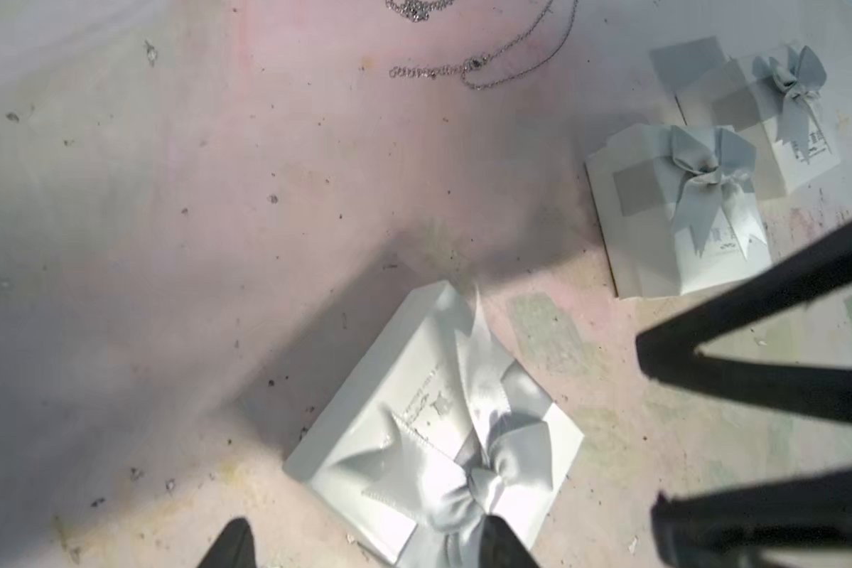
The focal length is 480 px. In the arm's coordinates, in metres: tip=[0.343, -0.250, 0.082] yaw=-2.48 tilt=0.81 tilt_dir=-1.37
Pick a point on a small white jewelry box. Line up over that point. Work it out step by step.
Small white jewelry box: at (385, 422)
Going straight down, the gripper lands at: (306, 486)
Gap right in the picture ≈ 0.022 m
Gap up in the picture ≈ 0.014 m
Picture right, in the arm's axes = (cos(yaw), sin(yaw)) = (cos(-2.48), sin(-2.48)) = (-0.789, -0.614)
Picture up, in the arm's axes = (-sin(yaw), cos(yaw)) = (0.614, -0.789)
Move = gap right × picture right + gap up × picture up = 0.022 × (-0.789, -0.614) + 0.014 × (0.614, -0.789) = (-0.009, -0.025) m
New position = tip + move = (0.343, -0.250) + (-0.009, -0.025) = (0.334, -0.275) m
Length of the move = √((-0.009)² + (-0.025)²) = 0.027 m
Lined up before the move (within 0.02 m)? 0.027 ≥ 0.02, so no
